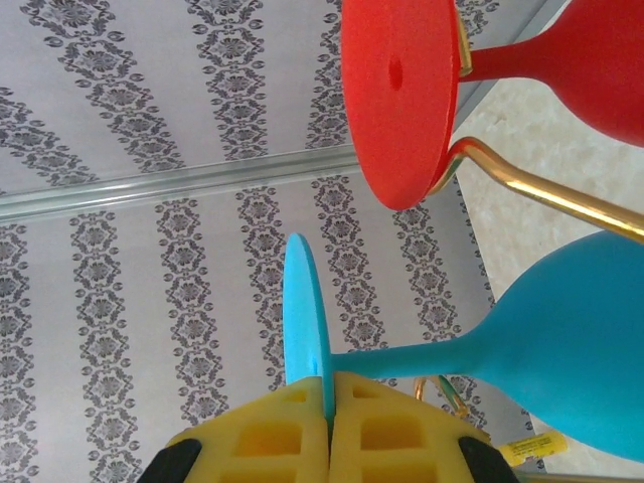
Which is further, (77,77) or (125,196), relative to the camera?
(125,196)

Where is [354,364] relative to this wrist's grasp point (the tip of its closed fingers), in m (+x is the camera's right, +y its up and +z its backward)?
(0.008, 0.003, -0.015)

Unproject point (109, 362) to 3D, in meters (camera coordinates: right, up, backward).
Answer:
(-0.326, -0.179, -0.601)

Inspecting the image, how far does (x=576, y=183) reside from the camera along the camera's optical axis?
0.427m

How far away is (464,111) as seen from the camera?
2.014 ft

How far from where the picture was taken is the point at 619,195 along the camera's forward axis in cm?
37.9

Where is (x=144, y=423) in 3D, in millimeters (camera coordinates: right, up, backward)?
(-266, -266, -587)

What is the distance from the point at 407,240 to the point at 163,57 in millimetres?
474

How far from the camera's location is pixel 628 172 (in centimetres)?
36.6

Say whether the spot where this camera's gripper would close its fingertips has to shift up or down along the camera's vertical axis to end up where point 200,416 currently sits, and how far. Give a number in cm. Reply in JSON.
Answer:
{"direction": "down", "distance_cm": 22.4}

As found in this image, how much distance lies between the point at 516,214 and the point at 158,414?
59.3 centimetres

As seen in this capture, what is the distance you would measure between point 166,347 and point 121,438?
141mm

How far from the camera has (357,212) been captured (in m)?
0.710

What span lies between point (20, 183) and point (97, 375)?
312mm

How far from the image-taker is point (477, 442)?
6.2 cm

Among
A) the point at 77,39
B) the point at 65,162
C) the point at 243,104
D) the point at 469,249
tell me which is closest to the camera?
the point at 77,39

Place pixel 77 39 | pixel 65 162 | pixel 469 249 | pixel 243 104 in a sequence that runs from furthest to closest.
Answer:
pixel 469 249, pixel 65 162, pixel 243 104, pixel 77 39

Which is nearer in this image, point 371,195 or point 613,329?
point 613,329

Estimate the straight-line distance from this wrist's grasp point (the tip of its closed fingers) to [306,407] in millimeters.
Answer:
20

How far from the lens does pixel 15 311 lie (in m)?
0.600

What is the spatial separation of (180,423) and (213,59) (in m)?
0.509

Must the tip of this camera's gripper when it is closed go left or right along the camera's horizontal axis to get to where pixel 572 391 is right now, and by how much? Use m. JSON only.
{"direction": "right", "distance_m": 0.066}

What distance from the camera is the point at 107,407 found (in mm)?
586

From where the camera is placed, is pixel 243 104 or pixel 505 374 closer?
pixel 505 374

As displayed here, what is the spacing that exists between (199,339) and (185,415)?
0.113 meters

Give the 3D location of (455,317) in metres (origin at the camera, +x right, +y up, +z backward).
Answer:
(0.231, -0.125, -0.686)

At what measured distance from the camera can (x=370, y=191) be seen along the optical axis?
0.722 meters
